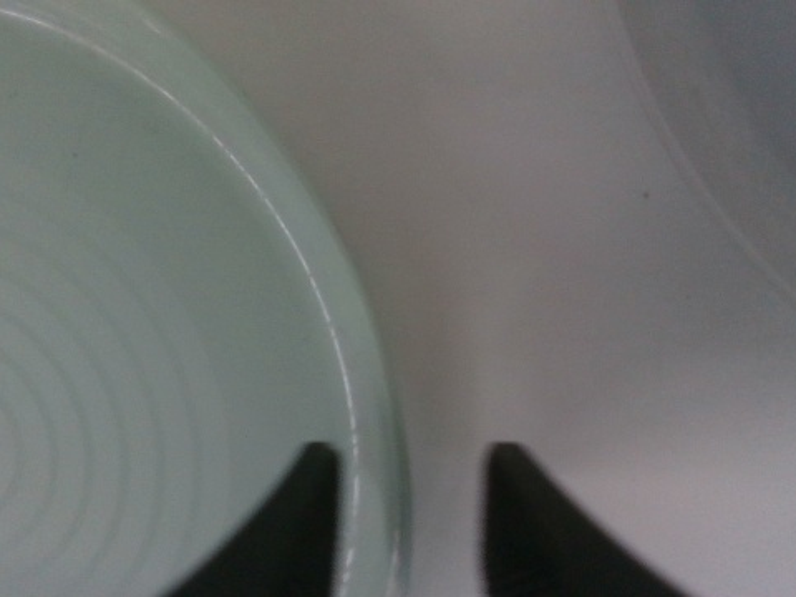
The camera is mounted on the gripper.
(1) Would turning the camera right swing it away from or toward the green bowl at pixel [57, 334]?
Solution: Away from
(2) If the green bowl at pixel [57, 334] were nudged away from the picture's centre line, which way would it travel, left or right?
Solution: Left
